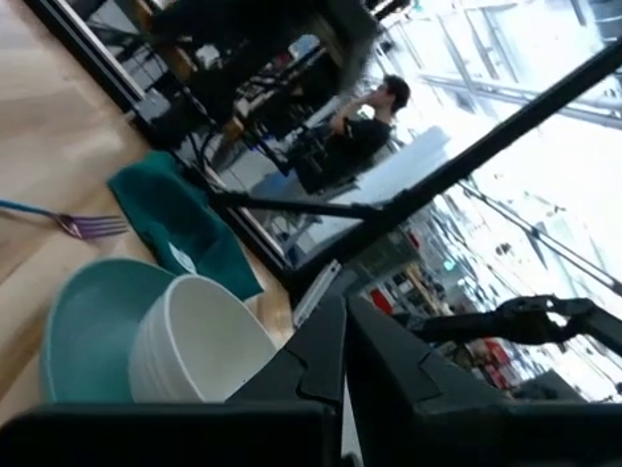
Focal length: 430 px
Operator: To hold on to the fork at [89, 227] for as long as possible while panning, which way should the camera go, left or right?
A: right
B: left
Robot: B
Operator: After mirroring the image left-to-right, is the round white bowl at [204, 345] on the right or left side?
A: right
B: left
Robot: A
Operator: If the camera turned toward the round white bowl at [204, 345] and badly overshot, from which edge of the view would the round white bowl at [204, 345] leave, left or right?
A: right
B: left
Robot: A
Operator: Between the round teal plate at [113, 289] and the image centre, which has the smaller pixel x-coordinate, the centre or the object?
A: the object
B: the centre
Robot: A
